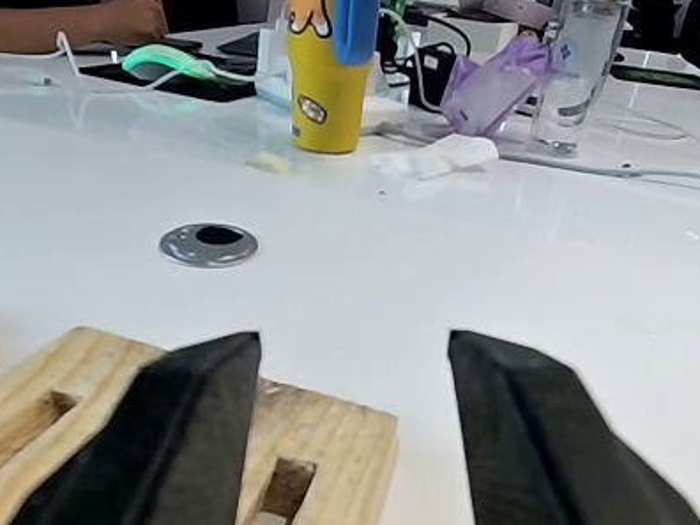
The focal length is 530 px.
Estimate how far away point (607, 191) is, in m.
0.51
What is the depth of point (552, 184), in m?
0.51
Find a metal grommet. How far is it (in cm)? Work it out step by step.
Location: (207, 246)
Edge pixels: (159, 245), (257, 245)
Apparent size = 257 - 159 = 98 px
Real size ≈ 5.8 cm
Depth = focal length × real size / apparent size = 530 × 5.8 / 98 = 31.4 cm
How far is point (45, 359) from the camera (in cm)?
19.3
